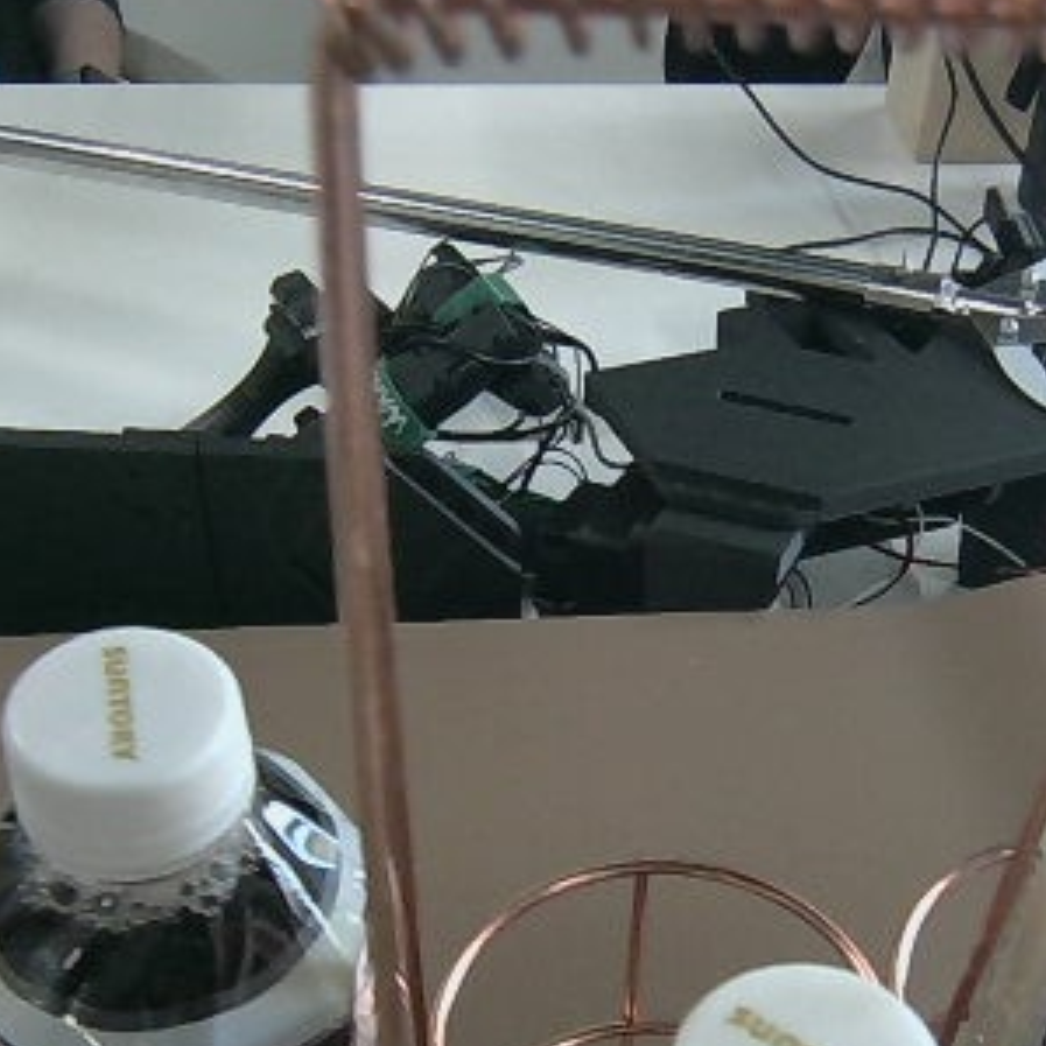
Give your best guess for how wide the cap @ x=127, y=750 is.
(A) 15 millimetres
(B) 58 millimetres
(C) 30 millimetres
(C) 30 millimetres
